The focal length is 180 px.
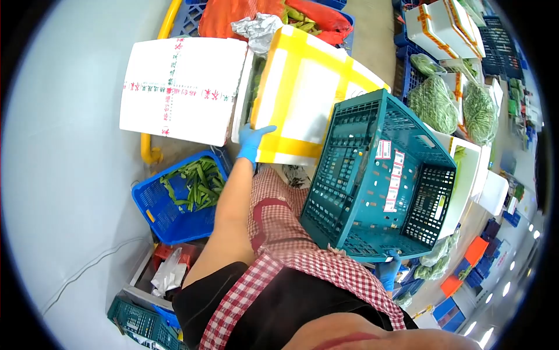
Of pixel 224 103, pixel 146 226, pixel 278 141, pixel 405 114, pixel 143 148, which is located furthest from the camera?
pixel 146 226

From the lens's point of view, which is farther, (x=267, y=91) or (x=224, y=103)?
(x=224, y=103)

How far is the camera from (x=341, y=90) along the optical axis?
570 millimetres

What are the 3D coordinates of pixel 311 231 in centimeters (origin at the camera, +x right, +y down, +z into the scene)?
(9.4, 15.2, 44.8)

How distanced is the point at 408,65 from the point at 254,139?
1368 mm

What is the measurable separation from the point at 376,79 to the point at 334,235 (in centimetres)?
64.5

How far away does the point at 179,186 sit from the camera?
4.048ft

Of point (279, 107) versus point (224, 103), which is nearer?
point (279, 107)

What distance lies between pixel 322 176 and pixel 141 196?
113.5cm

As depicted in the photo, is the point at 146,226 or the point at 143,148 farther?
the point at 146,226

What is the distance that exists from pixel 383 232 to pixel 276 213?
49.3 centimetres

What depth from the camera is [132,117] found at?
2.018 ft

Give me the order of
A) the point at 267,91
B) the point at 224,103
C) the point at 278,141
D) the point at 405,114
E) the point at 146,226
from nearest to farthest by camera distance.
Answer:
the point at 405,114 < the point at 267,91 < the point at 278,141 < the point at 224,103 < the point at 146,226

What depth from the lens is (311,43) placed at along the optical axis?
1.438 feet

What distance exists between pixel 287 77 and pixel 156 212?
3.891ft

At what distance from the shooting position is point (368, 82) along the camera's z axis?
1.900 ft

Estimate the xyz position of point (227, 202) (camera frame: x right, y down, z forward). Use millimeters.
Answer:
(-109, 66, 396)

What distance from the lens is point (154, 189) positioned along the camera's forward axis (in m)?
1.091

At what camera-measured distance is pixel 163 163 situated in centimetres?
117.7

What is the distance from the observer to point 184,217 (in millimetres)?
1247

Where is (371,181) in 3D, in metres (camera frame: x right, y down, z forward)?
(0.355, 0.032, 0.597)

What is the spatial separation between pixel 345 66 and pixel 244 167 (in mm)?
491

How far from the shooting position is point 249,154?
1.621 feet
